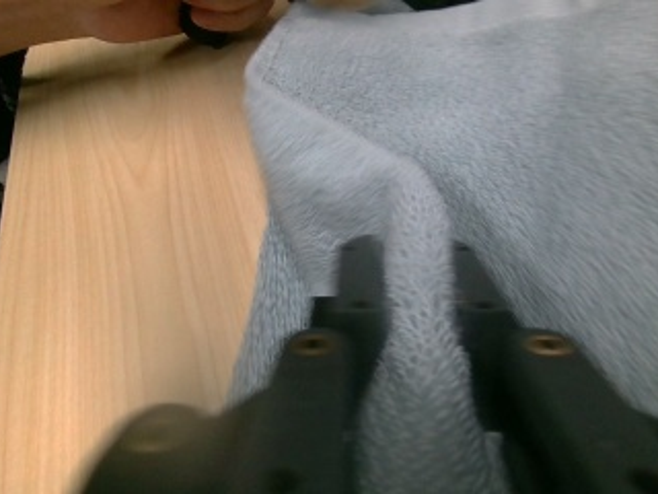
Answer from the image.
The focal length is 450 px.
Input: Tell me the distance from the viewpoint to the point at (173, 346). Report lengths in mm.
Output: Maybe 158 millimeters.
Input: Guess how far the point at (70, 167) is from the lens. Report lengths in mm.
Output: About 235 millimeters from the camera.
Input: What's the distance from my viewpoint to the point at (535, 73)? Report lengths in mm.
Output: Roughly 180 millimeters from the viewpoint.
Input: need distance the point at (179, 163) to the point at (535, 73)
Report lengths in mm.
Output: 160 millimeters
